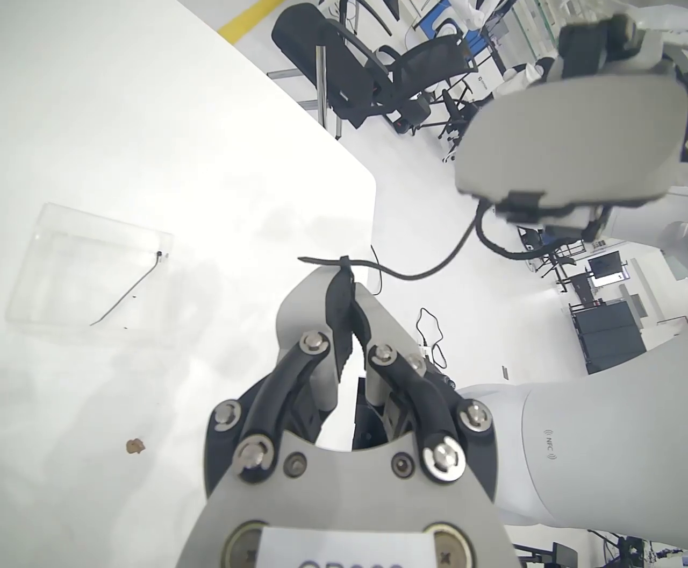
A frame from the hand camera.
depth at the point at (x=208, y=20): 52.3 inches.
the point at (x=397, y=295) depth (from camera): 71.7 inches.
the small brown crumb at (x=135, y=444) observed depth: 7.7 inches.
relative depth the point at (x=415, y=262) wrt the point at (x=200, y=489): 73.5 inches.
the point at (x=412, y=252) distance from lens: 82.9 inches.
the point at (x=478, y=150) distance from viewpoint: 3.2 inches.
